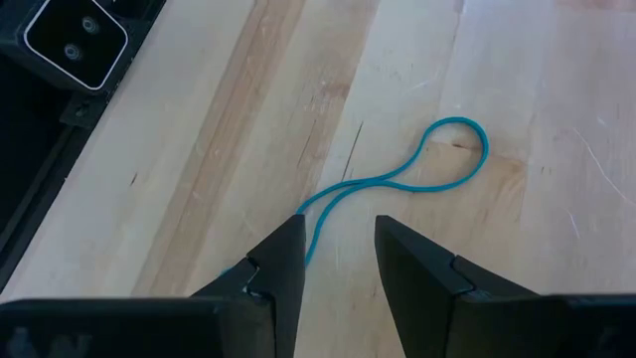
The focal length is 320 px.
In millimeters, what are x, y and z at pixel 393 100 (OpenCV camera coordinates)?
(39, -39, 165)

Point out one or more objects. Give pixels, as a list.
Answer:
- teal band (397, 179)

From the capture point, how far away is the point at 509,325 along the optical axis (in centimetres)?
4.7

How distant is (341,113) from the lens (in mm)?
167

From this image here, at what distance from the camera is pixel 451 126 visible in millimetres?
155

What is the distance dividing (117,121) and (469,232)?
0.650 ft

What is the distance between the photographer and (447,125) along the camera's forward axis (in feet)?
0.512

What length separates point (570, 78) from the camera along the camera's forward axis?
6.06 inches

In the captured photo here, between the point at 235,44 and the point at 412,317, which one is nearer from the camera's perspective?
the point at 412,317

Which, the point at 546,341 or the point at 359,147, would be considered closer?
the point at 546,341

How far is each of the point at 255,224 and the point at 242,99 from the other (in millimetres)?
71

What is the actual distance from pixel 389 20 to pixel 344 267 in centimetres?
13.7

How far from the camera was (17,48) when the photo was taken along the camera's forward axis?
0.485 ft

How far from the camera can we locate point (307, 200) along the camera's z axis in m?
0.154

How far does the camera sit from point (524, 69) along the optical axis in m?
0.159

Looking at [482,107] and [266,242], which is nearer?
[266,242]

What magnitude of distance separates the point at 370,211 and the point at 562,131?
0.095 m

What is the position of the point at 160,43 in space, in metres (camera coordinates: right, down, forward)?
(-0.100, -0.085, 0.205)
